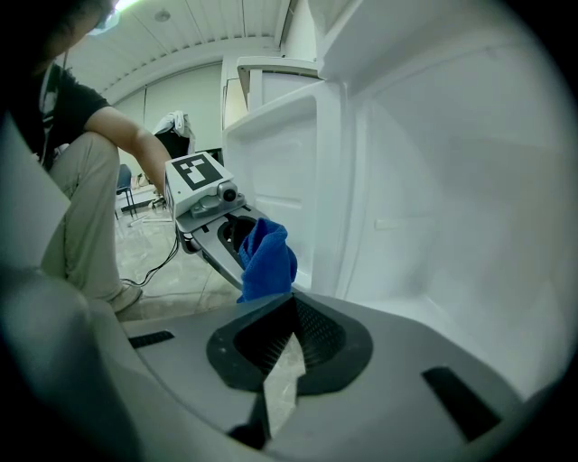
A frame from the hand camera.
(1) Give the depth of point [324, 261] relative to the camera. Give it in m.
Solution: 0.203 metres.
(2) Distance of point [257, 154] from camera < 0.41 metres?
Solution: Yes.
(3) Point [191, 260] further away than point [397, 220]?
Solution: Yes.
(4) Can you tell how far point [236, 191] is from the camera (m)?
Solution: 0.179 metres.
